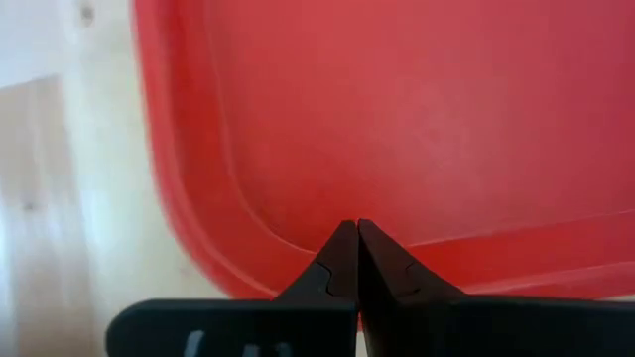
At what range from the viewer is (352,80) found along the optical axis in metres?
0.136

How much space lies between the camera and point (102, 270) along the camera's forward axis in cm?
14.6

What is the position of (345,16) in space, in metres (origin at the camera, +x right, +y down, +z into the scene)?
(0.011, -0.071, 0.139)

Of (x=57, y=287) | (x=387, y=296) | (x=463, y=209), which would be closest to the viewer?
(x=387, y=296)

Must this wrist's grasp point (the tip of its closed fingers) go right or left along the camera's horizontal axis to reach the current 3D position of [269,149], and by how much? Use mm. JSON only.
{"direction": "left", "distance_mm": 32}

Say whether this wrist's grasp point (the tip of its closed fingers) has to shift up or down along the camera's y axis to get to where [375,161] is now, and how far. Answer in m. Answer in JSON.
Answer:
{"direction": "up", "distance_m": 0.027}

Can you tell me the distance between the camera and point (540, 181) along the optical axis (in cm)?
12.6

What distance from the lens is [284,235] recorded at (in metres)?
0.134

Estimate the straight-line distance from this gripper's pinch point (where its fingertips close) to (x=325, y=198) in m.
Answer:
0.028

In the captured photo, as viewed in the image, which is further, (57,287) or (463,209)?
(57,287)

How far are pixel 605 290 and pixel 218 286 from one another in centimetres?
14.6

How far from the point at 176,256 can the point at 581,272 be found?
0.163 meters

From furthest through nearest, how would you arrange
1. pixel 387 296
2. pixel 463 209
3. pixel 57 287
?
pixel 57 287 > pixel 463 209 > pixel 387 296

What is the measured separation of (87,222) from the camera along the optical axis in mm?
149

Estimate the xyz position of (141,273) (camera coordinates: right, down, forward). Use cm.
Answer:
(-8.0, 4.1, 14.3)

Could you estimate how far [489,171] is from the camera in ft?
0.419

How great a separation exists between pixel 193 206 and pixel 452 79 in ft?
0.389

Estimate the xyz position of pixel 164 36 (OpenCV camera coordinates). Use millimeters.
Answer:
(-67, -62, 138)

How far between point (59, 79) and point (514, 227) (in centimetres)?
21.9

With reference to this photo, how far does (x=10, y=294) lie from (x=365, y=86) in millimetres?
190

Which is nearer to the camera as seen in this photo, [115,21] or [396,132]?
[396,132]

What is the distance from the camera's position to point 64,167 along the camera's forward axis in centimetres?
15.3

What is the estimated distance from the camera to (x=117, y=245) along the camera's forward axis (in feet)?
0.478

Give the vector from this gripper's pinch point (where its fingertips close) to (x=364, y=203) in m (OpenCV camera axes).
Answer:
(0.008, -0.009, 0.022)

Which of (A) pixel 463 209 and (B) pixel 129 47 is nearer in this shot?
(A) pixel 463 209

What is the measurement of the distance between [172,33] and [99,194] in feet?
0.266

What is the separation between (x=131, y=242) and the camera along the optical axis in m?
0.145
